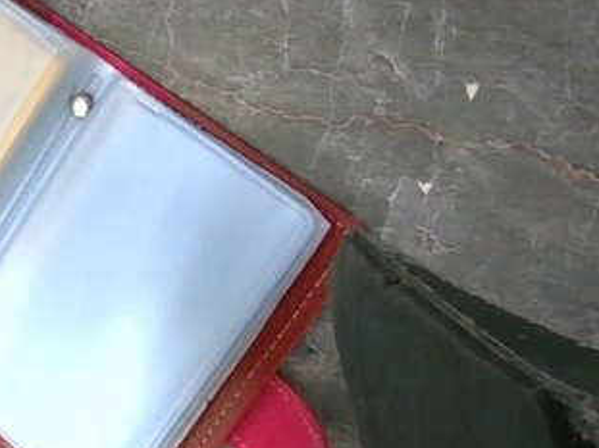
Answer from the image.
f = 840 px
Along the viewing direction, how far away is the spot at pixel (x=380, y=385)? 5.1 in
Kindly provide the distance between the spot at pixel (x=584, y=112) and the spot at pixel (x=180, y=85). 3.6 in
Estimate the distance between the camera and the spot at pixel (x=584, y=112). 7.6 in
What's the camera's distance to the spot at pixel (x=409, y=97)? 7.8 in
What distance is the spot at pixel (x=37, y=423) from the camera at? 8.2 in
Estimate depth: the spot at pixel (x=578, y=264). 7.6 in
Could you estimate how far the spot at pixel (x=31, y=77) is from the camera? 8.0 in
